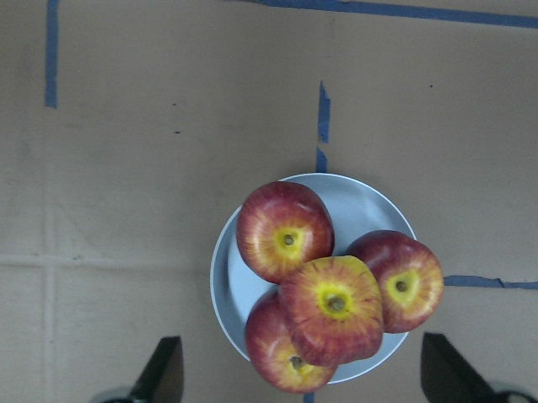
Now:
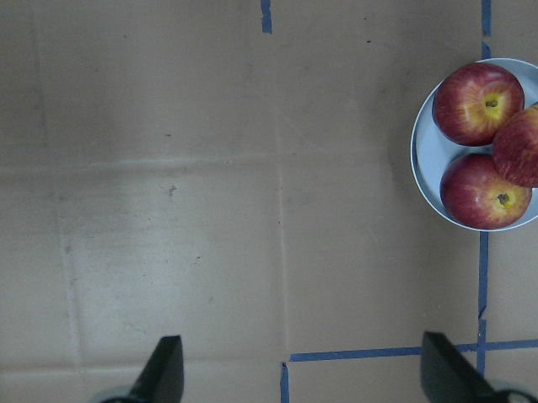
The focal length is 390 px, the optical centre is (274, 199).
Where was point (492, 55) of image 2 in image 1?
[327, 166]
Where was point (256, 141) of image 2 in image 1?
[28, 238]
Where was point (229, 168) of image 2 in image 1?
out of view
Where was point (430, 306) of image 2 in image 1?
out of view
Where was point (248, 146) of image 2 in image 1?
[17, 243]
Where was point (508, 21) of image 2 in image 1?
[351, 126]
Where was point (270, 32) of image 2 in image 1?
[54, 106]
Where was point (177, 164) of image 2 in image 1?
out of view
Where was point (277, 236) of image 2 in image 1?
[46, 358]
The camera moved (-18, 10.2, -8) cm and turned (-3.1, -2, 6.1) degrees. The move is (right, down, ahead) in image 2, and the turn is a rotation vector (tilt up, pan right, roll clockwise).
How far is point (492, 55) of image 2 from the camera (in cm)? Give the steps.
Match in image 1: (327, 166)
Lens distortion: small
Corrected for the turn = (327, 166) rotated by (3.1, 2, -6.1) degrees = (336, 138)
Disparity in x = 336 − 492 = -156 px
Pixels from centre = 336 − 274 = 62 px
Depth = (focal length × move right − pixels from centre × move ahead) ÷ disparity = (390 × (-18) − 62 × (-8)) ÷ (-156) = (-7020 − (-496)) ÷ (-156) = -6524 ÷ (-156) = 41.8 cm
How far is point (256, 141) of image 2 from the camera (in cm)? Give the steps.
Match in image 1: (28, 238)
Lens distortion: small
Corrected for the turn = (28, 238) rotated by (3.1, 2, -6.1) degrees = (52, 241)
Disparity in x = 52 − 256 = -204 px
Pixels from centre = 52 − 274 = -222 px
Depth = (focal length × move right − pixels from centre × move ahead) ÷ disparity = (390 × (-18) − (-222) × (-8)) ÷ (-204) = (-7020 − 1776) ÷ (-204) = -8796 ÷ (-204) = 43.1 cm
